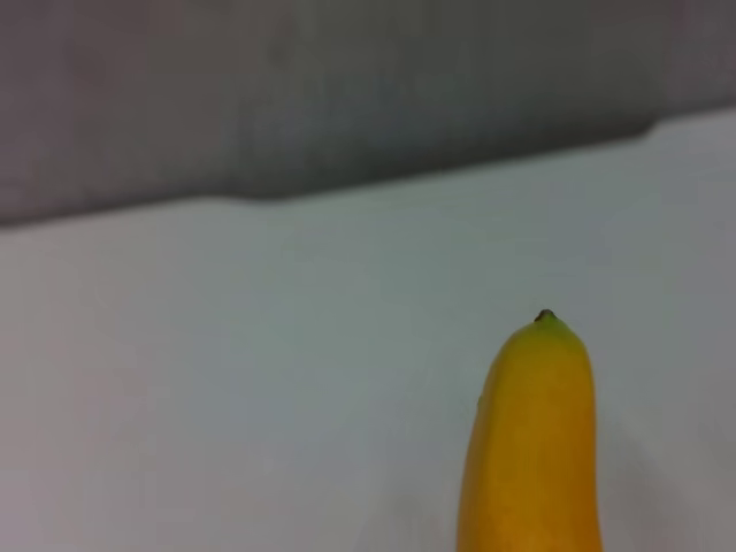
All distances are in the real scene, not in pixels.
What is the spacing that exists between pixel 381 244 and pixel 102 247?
0.172 metres

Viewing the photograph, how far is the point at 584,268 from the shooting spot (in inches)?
17.33

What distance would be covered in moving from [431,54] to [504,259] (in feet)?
0.510

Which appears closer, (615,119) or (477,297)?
(477,297)

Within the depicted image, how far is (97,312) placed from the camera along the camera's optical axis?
39.6cm

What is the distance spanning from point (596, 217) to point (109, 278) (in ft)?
1.054

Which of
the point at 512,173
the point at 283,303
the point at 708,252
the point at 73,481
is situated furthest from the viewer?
the point at 512,173

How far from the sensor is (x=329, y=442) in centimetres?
33.3

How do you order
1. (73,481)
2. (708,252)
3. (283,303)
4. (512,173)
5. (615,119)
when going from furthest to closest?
1. (615,119)
2. (512,173)
3. (708,252)
4. (283,303)
5. (73,481)

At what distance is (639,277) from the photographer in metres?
0.434

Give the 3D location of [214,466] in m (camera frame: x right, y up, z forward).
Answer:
(-0.067, -0.086, 0.323)

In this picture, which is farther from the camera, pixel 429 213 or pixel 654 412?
pixel 429 213

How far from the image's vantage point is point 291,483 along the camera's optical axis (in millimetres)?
315

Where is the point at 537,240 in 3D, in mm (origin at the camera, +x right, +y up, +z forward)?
(117, 25, 463)

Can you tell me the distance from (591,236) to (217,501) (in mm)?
298

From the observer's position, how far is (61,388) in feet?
1.179

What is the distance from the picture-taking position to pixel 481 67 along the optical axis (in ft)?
1.695

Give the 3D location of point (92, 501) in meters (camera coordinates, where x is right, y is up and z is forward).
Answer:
(-0.117, -0.098, 0.310)

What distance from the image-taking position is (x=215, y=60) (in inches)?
17.10

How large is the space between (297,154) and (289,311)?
134 millimetres

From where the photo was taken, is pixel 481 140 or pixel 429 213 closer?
pixel 429 213

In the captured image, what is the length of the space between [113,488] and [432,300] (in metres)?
0.199

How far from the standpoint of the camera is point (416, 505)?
30.5 centimetres
